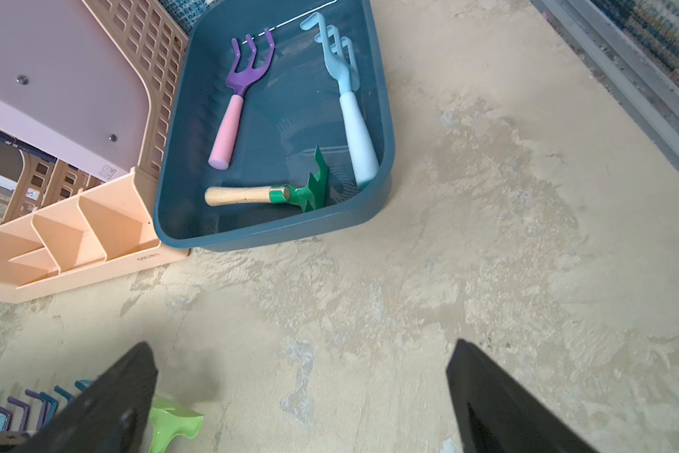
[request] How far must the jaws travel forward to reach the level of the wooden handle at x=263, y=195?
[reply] 24.3 cm
